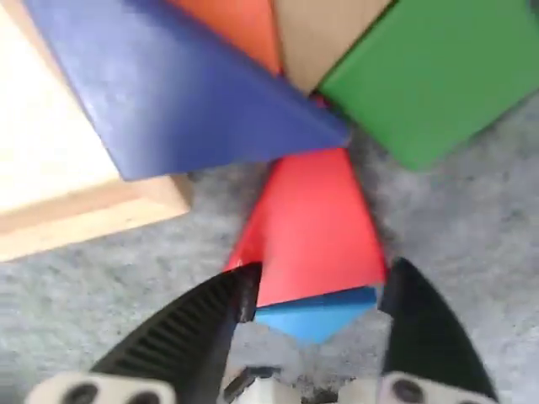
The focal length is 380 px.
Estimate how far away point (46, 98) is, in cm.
8.0
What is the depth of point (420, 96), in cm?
8.2
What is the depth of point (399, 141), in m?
0.090
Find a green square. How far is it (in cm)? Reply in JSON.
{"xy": [439, 67], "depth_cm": 7.8}
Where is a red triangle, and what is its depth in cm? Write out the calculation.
Position in the image: (309, 229)
Edges: (240, 238), (368, 212)
Size in the image = sqrt((368 - 240)^2 + (238 - 212)^2) = 131 px
True size ≈ 3.8 cm
Depth = focal length * true size / size in the image = 380 * 3.8 / 131 = 11.0 cm
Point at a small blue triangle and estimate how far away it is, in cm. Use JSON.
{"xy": [312, 319], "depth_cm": 14.0}
